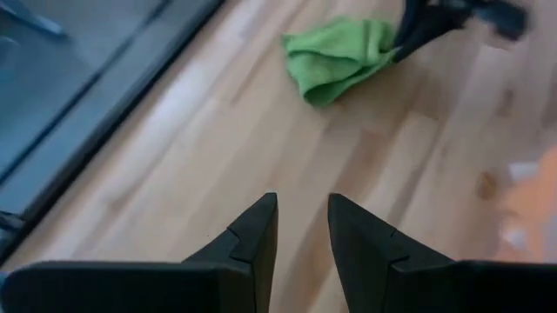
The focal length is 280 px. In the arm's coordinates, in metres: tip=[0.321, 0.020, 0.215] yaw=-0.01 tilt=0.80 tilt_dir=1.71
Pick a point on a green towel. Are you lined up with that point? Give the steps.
Green towel: at (339, 52)
Spot straight below the gripper: (321, 262)
Error right in the picture ≈ 0.040 m
Error up in the picture ≈ 0.244 m
Picture right, in the arm's axes = (cos(yaw), sin(yaw)) = (cos(-0.01), sin(-0.01)) = (1.000, -0.010)
Picture up, in the arm's axes = (-sin(yaw), cos(yaw)) = (0.010, 1.000)
Move = error right × picture right + error up × picture up = 0.040 × (1.000, -0.010) + 0.244 × (0.010, 1.000) = (0.042, 0.244) m
New position = tip + move = (0.321, 0.020) + (0.042, 0.244) = (0.363, 0.264) m
Distance to move = √(0.042² + 0.244²) = 0.248 m
Lined up (within 0.02 m)? 0.248 ≥ 0.02, so no
